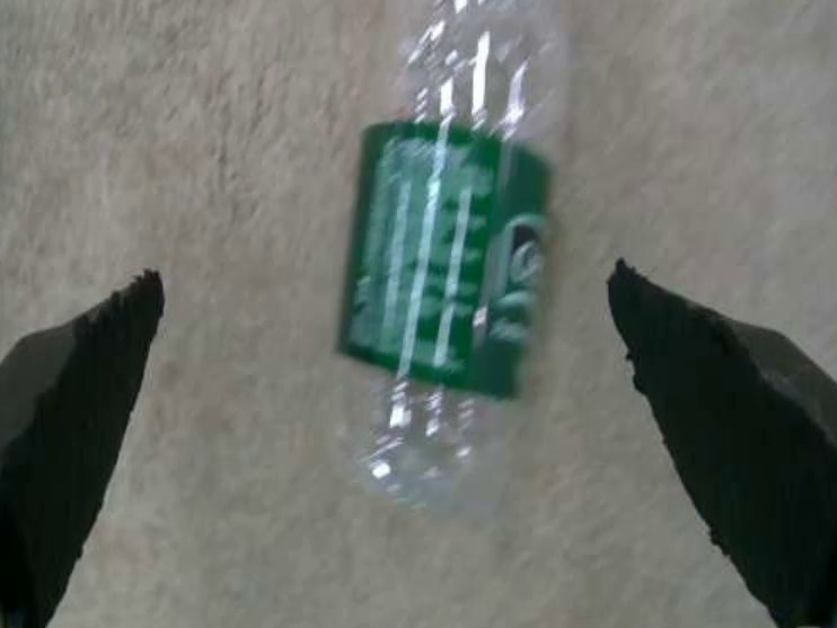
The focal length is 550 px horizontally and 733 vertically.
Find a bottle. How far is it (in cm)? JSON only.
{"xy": [454, 176], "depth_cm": 15.1}
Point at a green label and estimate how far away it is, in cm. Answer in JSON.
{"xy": [450, 215], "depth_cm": 15.0}
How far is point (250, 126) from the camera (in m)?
0.229
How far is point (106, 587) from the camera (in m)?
0.253
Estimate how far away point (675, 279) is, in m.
0.181
